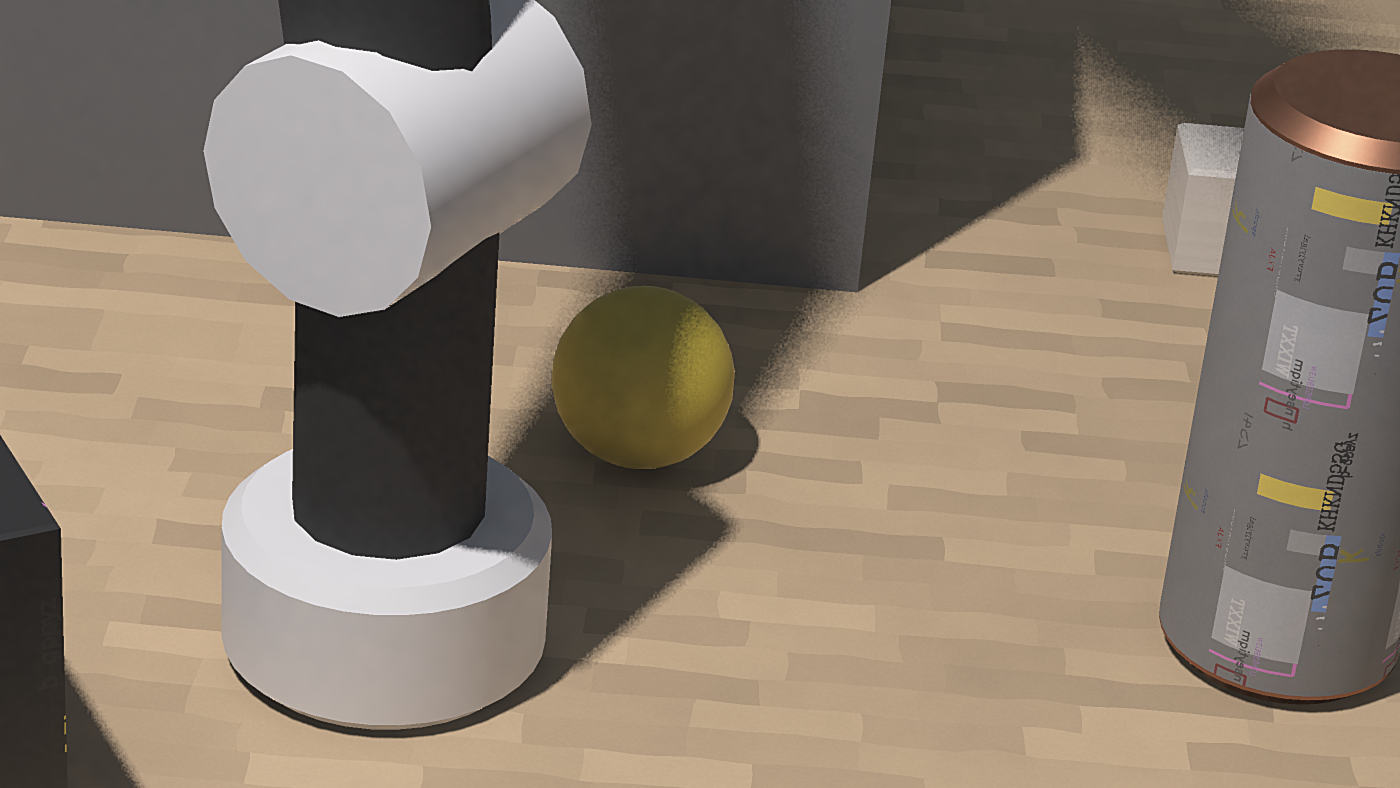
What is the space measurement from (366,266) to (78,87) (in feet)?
0.801

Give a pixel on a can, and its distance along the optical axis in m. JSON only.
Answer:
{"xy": [1300, 400], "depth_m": 0.655}

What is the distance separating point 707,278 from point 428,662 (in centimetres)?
21.9

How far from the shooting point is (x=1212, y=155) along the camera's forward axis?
2.824 ft

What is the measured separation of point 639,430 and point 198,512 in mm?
102

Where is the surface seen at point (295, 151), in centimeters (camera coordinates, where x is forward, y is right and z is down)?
(60.4, -7.6, -4.6)

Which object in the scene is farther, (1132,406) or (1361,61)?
(1132,406)

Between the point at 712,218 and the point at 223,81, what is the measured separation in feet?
0.428

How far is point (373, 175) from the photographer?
1.959 feet

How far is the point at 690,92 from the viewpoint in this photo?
2.683 feet

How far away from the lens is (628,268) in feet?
2.768

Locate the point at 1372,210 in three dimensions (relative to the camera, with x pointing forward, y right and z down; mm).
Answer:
(631, 132, -36)

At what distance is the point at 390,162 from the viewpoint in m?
0.594

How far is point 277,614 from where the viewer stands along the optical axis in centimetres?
64.9

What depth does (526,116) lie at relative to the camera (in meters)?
0.619

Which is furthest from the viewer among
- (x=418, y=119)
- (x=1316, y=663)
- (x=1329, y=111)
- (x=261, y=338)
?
(x=261, y=338)

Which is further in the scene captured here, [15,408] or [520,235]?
[520,235]

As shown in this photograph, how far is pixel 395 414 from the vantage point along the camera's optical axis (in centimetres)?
63.6
